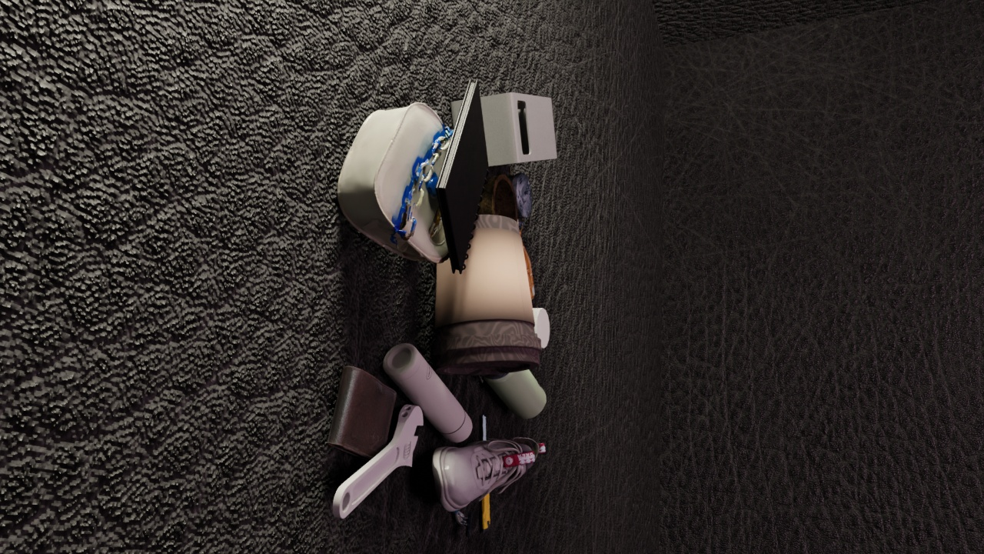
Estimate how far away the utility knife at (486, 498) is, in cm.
125.2
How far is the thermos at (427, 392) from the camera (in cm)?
104.0
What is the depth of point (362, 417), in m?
0.883
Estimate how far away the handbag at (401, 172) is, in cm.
94.7
